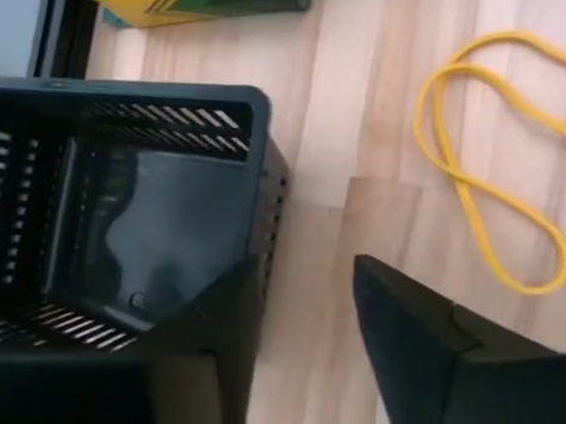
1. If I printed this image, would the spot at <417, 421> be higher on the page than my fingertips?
No.
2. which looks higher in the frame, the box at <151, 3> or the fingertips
The box at <151, 3>.
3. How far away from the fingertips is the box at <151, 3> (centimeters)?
14.5 centimetres.
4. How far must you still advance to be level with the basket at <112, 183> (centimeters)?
10.2 centimetres.
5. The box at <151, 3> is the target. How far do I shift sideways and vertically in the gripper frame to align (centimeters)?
Left: 6.5 centimetres / up: 8.0 centimetres.
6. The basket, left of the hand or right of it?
Left.
